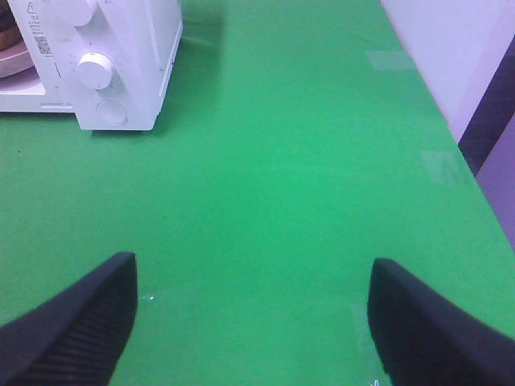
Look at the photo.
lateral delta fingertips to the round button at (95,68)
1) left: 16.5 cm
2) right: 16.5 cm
1
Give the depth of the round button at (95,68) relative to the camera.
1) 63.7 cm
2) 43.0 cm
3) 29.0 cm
2
